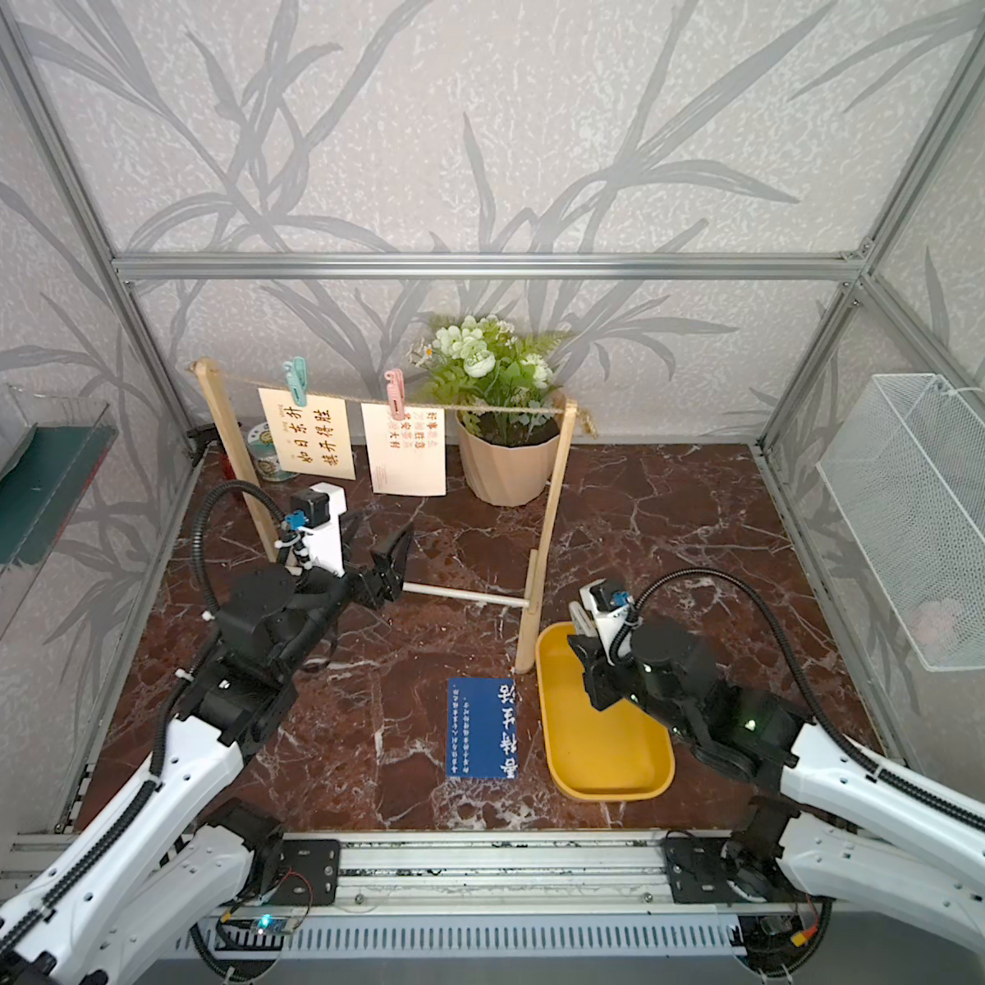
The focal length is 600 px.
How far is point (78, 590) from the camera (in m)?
0.910
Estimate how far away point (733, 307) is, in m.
1.046
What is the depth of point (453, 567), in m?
1.045
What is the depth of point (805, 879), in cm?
61.1
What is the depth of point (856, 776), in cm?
50.0
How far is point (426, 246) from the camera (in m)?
0.961
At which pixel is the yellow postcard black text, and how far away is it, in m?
(313, 437), 0.737 m
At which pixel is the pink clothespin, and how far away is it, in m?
(395, 381), 0.632 m
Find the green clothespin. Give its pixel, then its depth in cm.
(297, 376), 65.2 cm
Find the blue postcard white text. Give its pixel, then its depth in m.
(482, 712), 0.879 m
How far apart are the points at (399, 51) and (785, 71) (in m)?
0.499
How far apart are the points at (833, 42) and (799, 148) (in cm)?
12.3
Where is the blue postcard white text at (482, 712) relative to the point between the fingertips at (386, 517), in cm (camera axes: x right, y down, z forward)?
12.0, 29.1, 17.5
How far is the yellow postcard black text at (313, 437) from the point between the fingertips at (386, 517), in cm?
13.7
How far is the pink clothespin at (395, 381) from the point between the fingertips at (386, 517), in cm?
16.3
